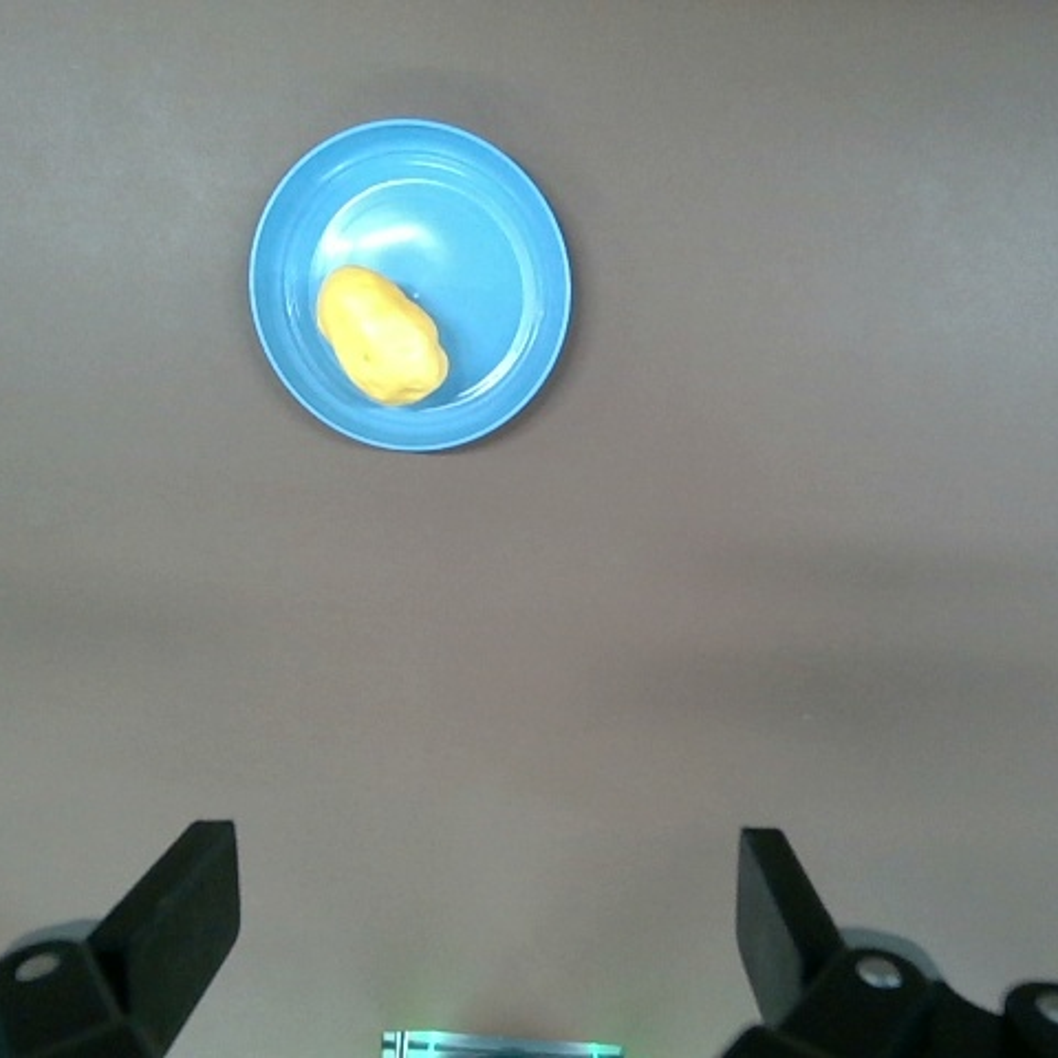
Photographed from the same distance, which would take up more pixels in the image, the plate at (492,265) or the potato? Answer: the plate
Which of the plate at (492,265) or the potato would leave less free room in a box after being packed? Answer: the plate
